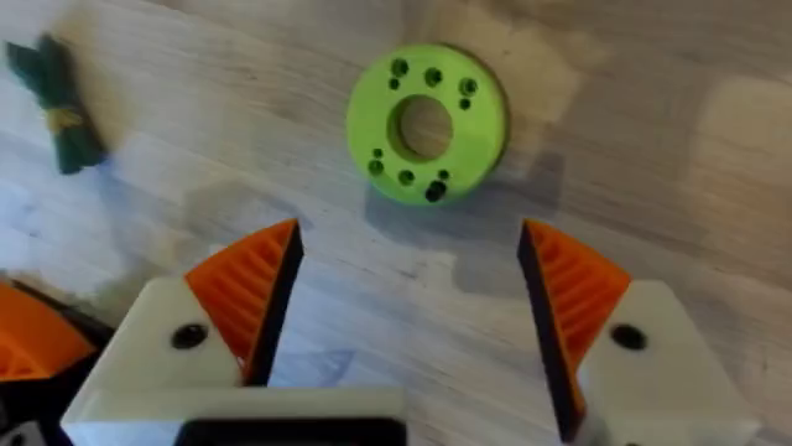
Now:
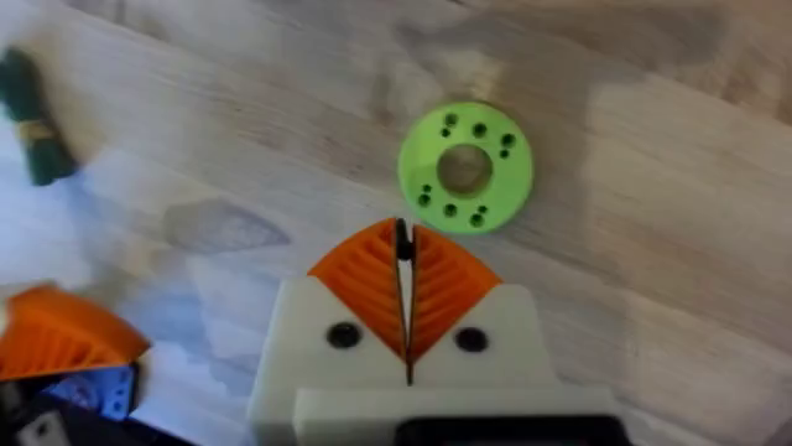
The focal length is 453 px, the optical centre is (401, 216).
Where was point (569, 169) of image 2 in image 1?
[653, 113]
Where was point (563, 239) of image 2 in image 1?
[650, 211]
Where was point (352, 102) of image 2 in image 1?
[371, 54]
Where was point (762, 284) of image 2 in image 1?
out of view
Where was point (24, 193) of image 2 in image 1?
[66, 186]
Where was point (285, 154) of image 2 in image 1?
[303, 124]
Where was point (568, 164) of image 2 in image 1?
[651, 107]
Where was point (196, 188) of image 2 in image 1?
[216, 171]
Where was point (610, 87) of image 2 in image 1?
out of view
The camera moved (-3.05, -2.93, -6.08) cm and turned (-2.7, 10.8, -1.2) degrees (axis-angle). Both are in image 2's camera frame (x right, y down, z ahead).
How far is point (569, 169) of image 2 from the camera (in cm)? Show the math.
Same point in image 1: (653, 113)
Lens distortion: small
Corrected for the turn = (653, 113) rotated by (2.7, -10.8, 1.2) degrees = (555, 104)
Disparity in y = 104 - 169 = -65 px
Pixels from centre = 104 - 216 = -112 px
Depth = (focal length · move down - pixels from centre · move ahead) / disparity = (453 · (-2.93) - (-112) · (-6.08)) / (-65) = (-1327.29 - 680.96) / (-65) = -2008.25 / (-65) = 30.9 cm
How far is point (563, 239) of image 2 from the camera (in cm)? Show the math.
Same point in image 1: (650, 211)
Lens distortion: small
Corrected for the turn = (650, 211) rotated by (2.7, -10.8, 1.2) degrees = (549, 195)
Disparity in y = 195 - 239 = -44 px
Pixels from centre = 195 - 216 = -21 px
Depth = (focal length · move down - pixels from centre · move ahead) / disparity = (453 · (-2.93) - (-21) · (-6.08)) / (-44) = (-1327.29 - 127.68) / (-44) = -1454.97 / (-44) = 33.1 cm
